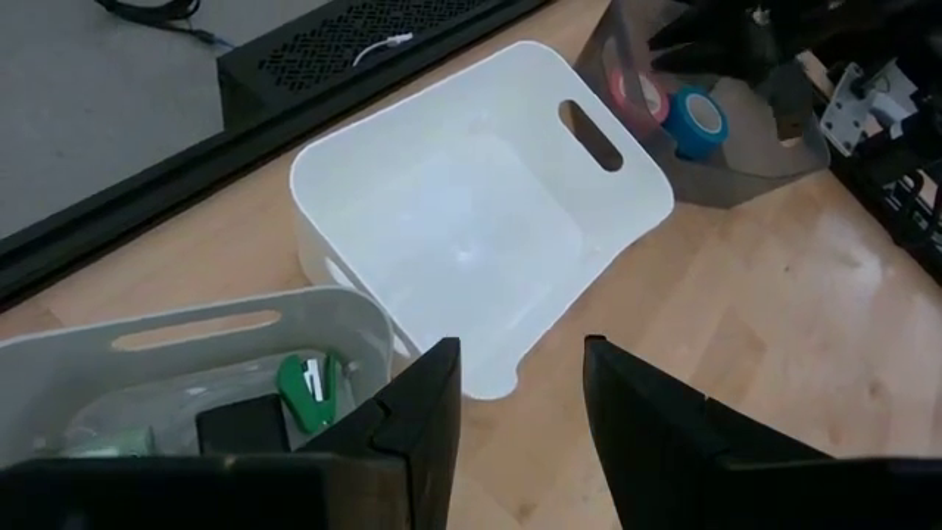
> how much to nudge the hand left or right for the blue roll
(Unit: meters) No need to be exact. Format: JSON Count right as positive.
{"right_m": 0.19}
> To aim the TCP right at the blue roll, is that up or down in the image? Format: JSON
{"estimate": "up"}
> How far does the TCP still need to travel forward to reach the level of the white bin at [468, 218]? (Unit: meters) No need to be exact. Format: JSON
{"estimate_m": 0.22}
